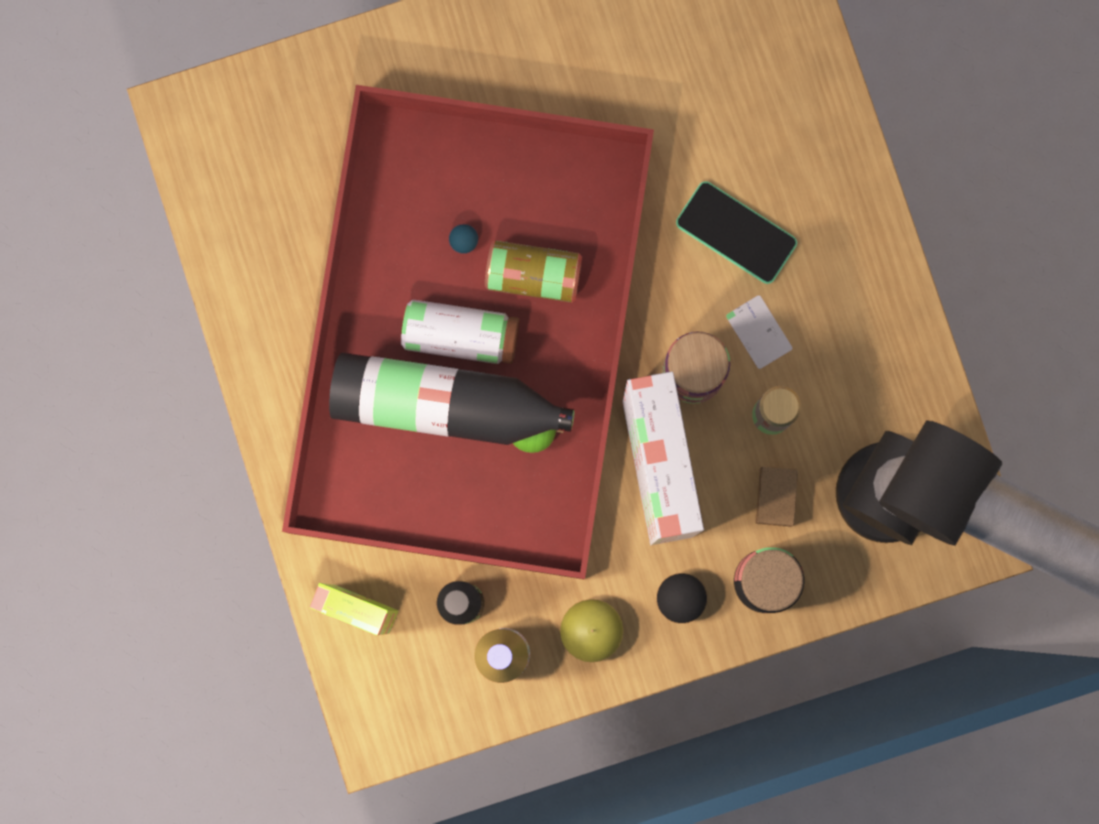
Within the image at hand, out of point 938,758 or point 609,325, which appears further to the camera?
point 938,758

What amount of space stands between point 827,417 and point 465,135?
620 millimetres

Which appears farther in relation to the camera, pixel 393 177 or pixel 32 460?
pixel 32 460

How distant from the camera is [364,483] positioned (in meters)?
3.052

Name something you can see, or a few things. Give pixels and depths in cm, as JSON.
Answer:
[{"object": "bottle", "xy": [460, 602], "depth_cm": 286.0}]

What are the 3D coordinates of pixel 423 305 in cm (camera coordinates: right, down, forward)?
(-16.6, -14.1, 301.6)

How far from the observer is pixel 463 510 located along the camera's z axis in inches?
119.97

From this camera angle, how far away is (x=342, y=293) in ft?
10.087

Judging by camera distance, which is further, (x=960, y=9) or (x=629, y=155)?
(x=960, y=9)

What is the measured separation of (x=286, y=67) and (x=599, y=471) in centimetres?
70.3

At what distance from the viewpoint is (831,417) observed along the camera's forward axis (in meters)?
3.055

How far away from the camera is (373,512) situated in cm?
304.8

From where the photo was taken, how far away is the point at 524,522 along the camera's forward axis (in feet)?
9.990

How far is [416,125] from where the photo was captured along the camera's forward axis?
3.094 m

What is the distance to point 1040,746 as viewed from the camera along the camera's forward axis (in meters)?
3.760

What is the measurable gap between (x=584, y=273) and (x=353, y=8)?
1.024 m

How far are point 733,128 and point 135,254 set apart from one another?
1220 millimetres

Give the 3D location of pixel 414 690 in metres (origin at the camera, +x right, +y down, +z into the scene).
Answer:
(-0.179, 0.370, 3.030)
